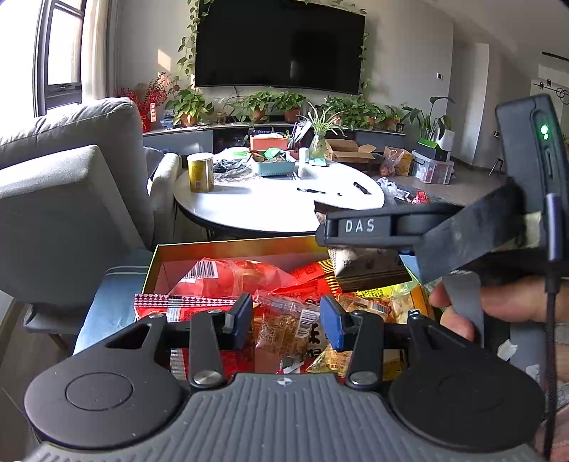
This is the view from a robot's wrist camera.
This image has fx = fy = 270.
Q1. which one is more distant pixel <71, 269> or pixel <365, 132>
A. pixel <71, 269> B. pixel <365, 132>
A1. B. pixel <365, 132>

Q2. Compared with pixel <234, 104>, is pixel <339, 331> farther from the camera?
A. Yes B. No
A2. B. No

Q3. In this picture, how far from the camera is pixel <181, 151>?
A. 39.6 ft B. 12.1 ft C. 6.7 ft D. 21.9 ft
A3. C. 6.7 ft

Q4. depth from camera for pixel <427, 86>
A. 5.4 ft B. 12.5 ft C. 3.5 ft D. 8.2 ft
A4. D. 8.2 ft

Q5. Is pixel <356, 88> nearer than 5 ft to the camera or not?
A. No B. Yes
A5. A. No

